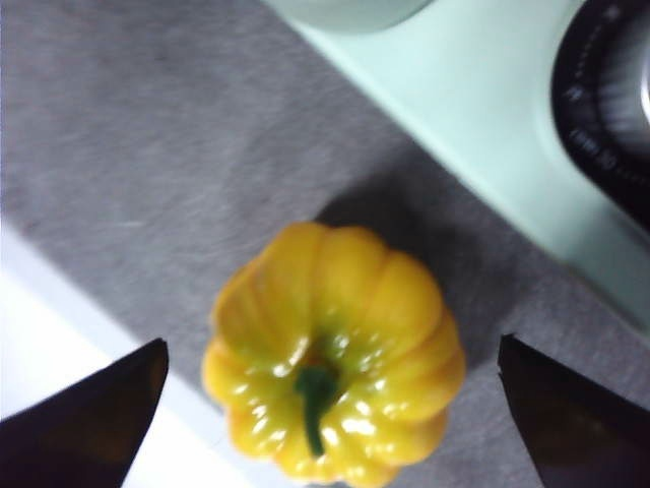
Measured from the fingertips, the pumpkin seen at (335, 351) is 0.2 cm away.
